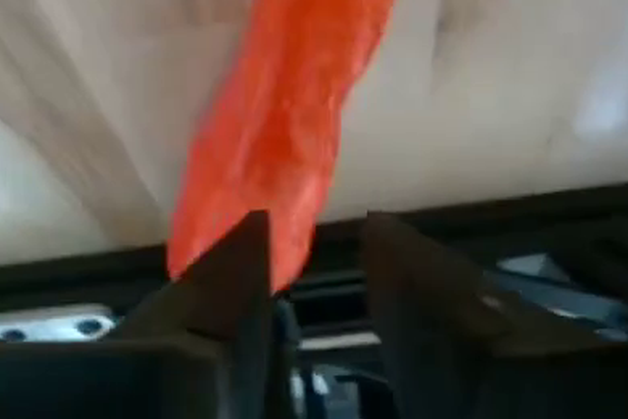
Report fingertip-to-orange carrot seen at (313, 45) range. Answer in m. ~0.040m
